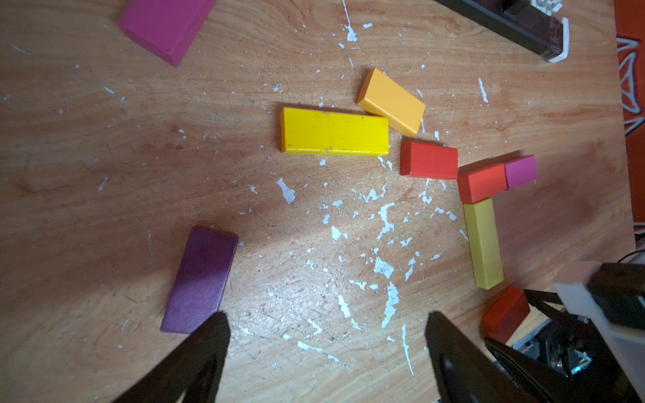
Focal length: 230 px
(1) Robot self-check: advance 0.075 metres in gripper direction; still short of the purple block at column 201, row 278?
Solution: Nope
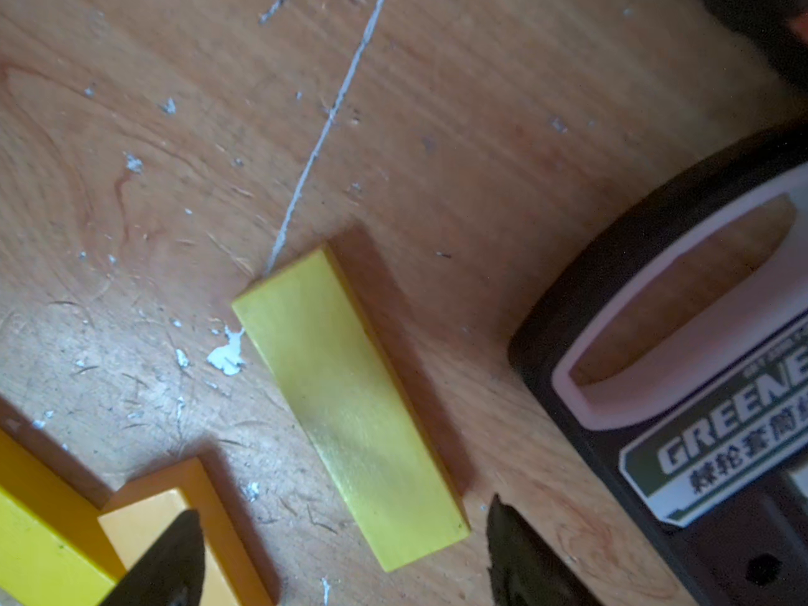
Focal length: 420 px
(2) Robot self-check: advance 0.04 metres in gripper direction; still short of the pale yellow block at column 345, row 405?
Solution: Nope
